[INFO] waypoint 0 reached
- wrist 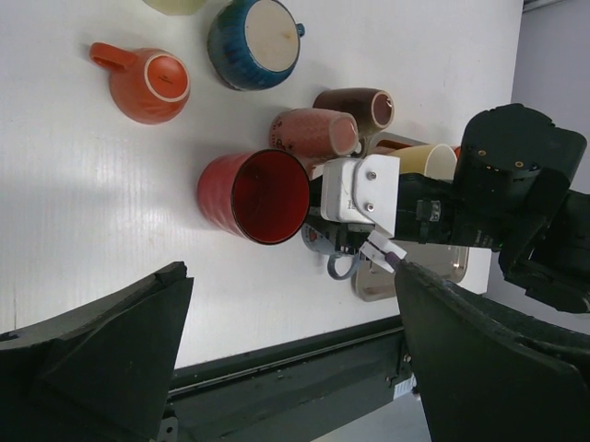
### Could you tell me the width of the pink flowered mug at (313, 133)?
Maybe 0.061 metres.

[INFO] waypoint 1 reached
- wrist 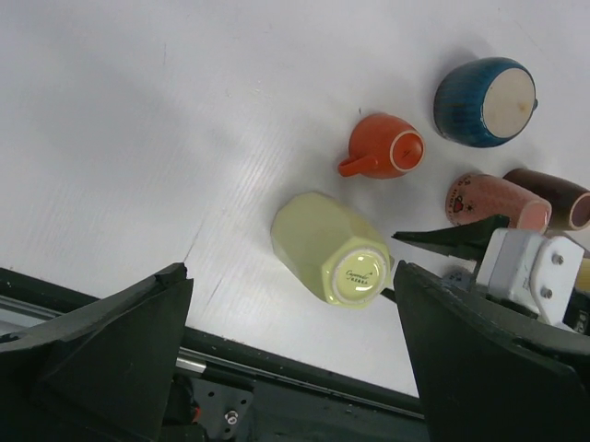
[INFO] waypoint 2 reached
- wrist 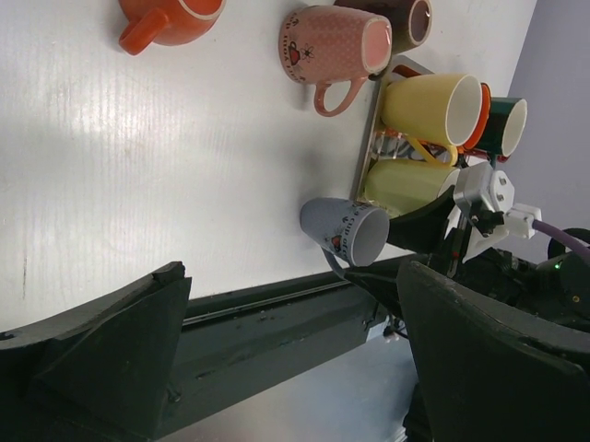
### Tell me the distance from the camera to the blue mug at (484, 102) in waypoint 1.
I'd say 0.324 metres.

